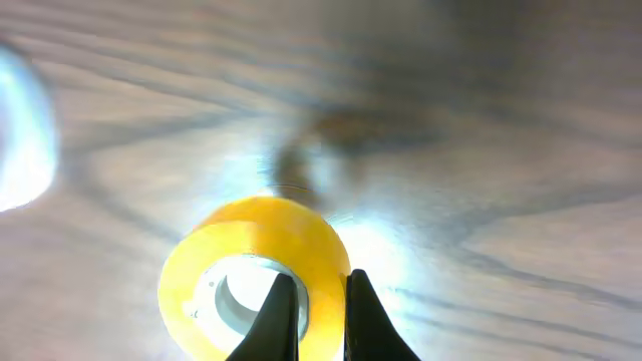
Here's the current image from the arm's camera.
How far away does the spot at pixel (x=281, y=125) sit from the point where this was shot? Use a full sentence.
Looking through the camera, the spot at pixel (x=281, y=125) is about 15.3 cm away.
What's farther from the viewpoint: the spot at pixel (x=65, y=315) or the spot at pixel (x=213, y=307)? Use a full sentence.
In terms of distance to the camera, between the spot at pixel (x=65, y=315) and the spot at pixel (x=213, y=307) the larger belongs to the spot at pixel (x=65, y=315).
How far from the camera would you say the spot at pixel (x=206, y=54) is? Use a full sentence.
The estimated depth of the spot at pixel (x=206, y=54) from the camera is 15.1 cm.
Would the spot at pixel (x=177, y=308) be farther from the viewpoint than the spot at pixel (x=574, y=307)? True or false?
False.
How far from the camera would you say the spot at pixel (x=22, y=37) is? Use a full sentence.
The estimated depth of the spot at pixel (x=22, y=37) from the camera is 16.3 cm.
